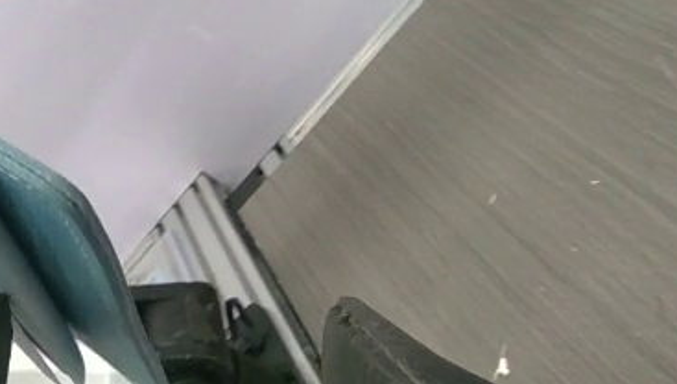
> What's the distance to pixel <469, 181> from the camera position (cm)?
59.5
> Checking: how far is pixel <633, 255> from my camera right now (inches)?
19.2
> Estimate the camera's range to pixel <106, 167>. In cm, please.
79.1
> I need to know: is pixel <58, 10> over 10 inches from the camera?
yes
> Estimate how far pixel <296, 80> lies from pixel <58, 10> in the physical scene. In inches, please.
10.0
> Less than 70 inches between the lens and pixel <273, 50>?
yes
